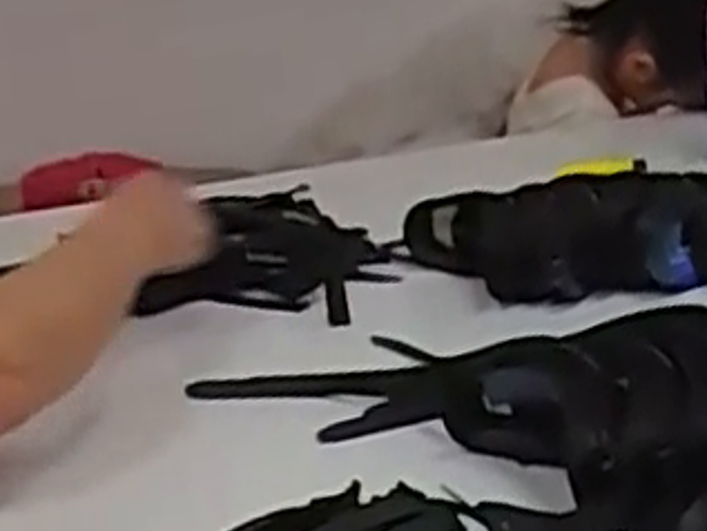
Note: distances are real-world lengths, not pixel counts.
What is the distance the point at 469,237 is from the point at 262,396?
0.791 ft

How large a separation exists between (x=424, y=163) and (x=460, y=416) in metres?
0.779

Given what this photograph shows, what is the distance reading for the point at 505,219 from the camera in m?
1.031

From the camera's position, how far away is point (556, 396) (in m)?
0.792

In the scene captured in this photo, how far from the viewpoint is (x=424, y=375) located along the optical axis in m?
0.860

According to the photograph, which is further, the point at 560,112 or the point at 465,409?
the point at 560,112

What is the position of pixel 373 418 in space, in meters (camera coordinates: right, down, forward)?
(0.012, 0.093, 0.835)

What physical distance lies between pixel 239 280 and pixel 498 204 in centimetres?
23.5

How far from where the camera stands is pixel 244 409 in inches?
35.85

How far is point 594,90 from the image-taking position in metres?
1.405

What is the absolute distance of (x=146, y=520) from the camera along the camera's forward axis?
2.748 ft

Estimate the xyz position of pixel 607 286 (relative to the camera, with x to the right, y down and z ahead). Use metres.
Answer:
(0.189, 0.016, 1.013)

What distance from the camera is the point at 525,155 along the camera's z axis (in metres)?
1.464

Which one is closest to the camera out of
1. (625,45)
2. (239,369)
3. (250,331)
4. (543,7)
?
(239,369)

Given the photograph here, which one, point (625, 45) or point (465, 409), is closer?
point (465, 409)

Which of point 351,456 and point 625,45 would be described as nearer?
point 351,456

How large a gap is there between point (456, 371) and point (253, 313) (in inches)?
11.54

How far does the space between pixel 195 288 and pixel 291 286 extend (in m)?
0.087

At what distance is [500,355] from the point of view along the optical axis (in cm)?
83.7

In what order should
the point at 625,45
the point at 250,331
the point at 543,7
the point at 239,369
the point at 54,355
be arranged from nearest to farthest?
the point at 54,355 → the point at 239,369 → the point at 250,331 → the point at 625,45 → the point at 543,7

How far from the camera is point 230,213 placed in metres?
1.238

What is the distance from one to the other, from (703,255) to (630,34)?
43.5cm

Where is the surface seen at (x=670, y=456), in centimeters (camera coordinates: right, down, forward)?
(14.8, 9.0, 63.5)
